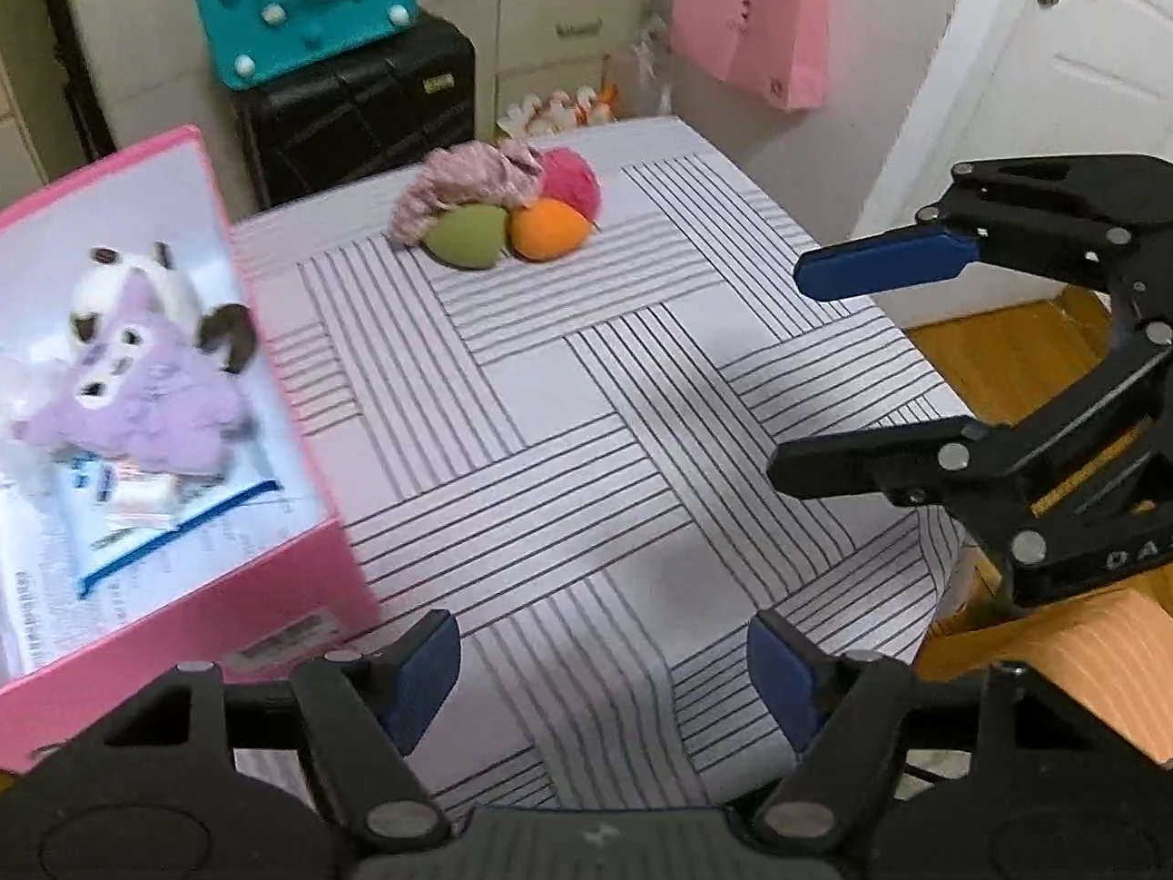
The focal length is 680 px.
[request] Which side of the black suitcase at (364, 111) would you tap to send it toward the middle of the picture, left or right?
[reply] Left.
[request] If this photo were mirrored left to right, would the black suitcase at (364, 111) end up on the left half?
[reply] No.
